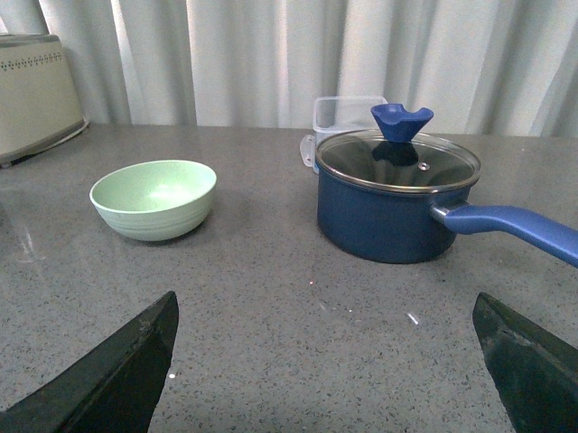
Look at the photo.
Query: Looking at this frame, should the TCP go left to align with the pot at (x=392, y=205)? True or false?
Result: False.
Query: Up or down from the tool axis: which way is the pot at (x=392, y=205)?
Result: Down.
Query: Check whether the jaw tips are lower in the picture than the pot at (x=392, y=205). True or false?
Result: True.
